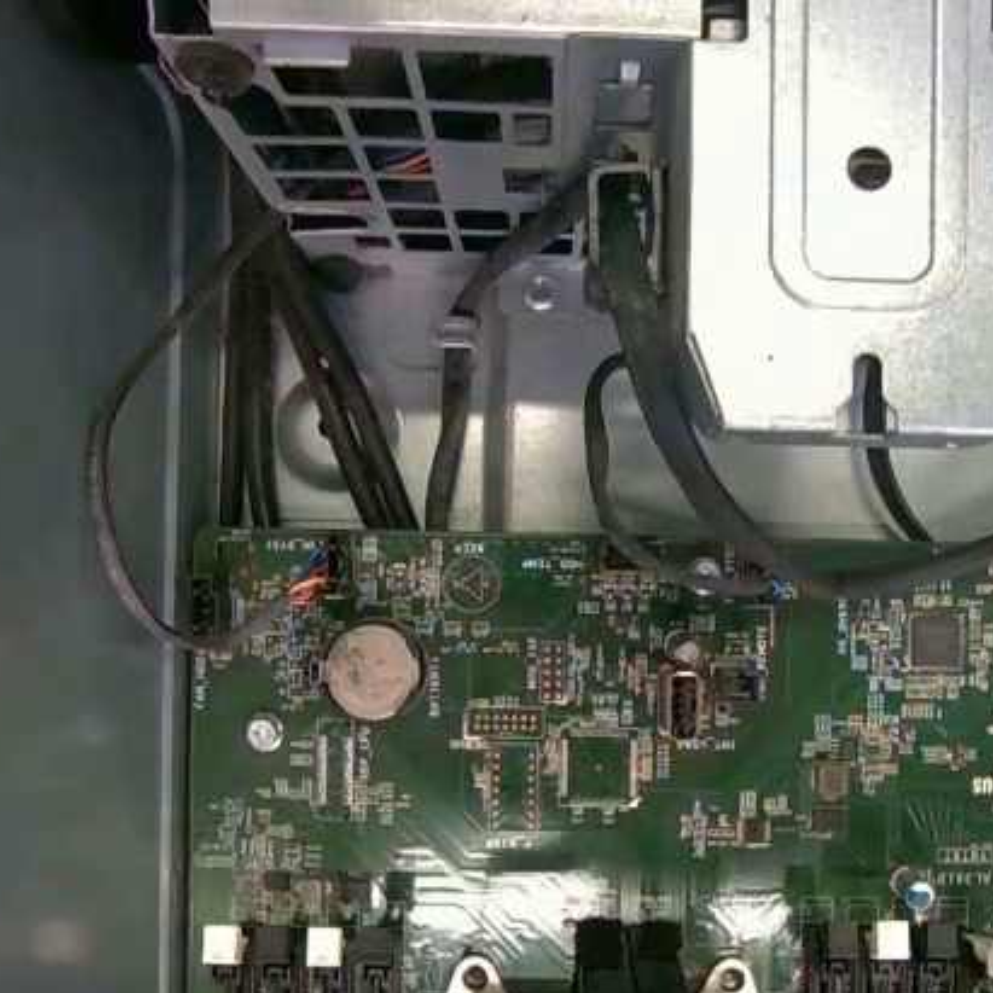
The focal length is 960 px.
Someone faces the lens and wants the round coin battery near column 375, row 668. Starting from the grey metal drive cage, which way should they reach, their left or right?

Right

If this photo were flipped horizontally, which side of the round coin battery near column 375, row 668 would the grey metal drive cage appear on, right or left?

Left

If the robot must leave behind whichever item appears nearer the bottom of the photo, which of the grey metal drive cage or the round coin battery near column 375, row 668 does it take?

The grey metal drive cage

If the round coin battery near column 375, row 668 were perfectly sharp in this shot, would any blur on the grey metal drive cage come from it being in front of the focus or behind the focus?

In front of the focus

Suppose both were swapped for identical balls at the same spots. Which ball would appear larger, the grey metal drive cage or the round coin battery near column 375, row 668?

The grey metal drive cage

If the picture loses rows of pixels from its bottom, does the grey metal drive cage outlast the round coin battery near column 375, row 668?

Yes

